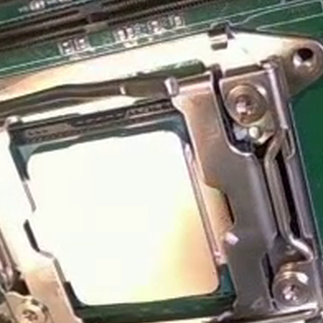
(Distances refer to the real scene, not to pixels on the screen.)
Going straight from the spot at (192, 5) to the spot at (297, 86) covers 1 in.
The spot at (297, 86) lies at roughly 5 in from the camera.
The z-distance from the camera to the spot at (264, 279) is 6 in.
The estimated distance from the spot at (220, 272) to the spot at (313, 46) is 2 in.
The spot at (251, 139) is at a depth of 6 in.
